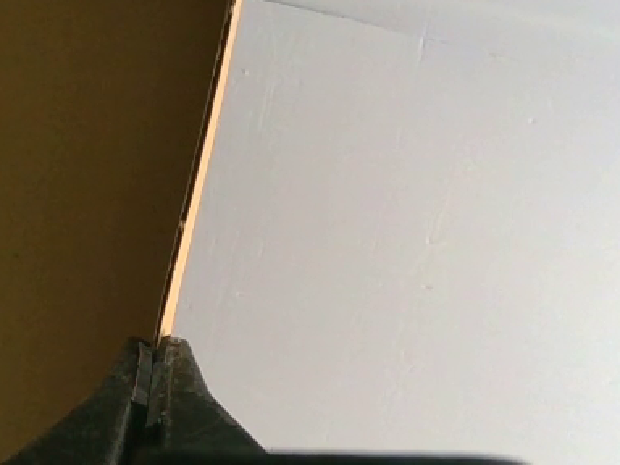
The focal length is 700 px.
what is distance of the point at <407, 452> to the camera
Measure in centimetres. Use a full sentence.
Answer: In camera coordinates, the point at <407, 452> has a depth of 66.6 cm.
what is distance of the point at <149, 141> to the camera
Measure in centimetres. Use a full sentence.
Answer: In camera coordinates, the point at <149, 141> has a depth of 15.6 cm.
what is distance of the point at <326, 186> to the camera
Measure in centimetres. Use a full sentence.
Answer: In camera coordinates, the point at <326, 186> has a depth of 63.2 cm.
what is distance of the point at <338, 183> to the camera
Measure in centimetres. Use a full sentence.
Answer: In camera coordinates, the point at <338, 183> has a depth of 63.2 cm.
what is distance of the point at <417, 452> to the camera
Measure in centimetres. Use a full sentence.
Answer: In camera coordinates, the point at <417, 452> has a depth of 66.7 cm.
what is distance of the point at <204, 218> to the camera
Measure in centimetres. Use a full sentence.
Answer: In camera coordinates, the point at <204, 218> has a depth of 62.8 cm.
